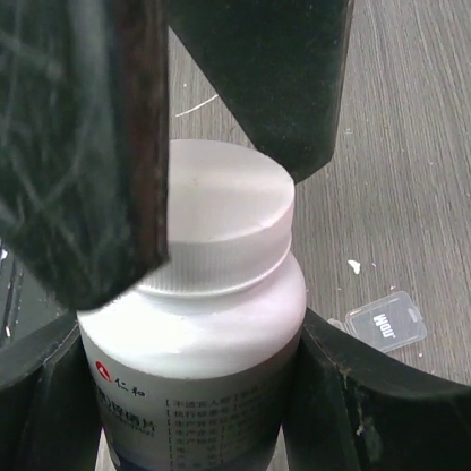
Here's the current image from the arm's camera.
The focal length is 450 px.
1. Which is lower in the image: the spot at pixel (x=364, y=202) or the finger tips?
The finger tips
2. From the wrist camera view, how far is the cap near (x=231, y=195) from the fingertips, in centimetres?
7.2
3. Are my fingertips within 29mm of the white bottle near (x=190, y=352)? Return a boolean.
False
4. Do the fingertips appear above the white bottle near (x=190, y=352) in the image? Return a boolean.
True
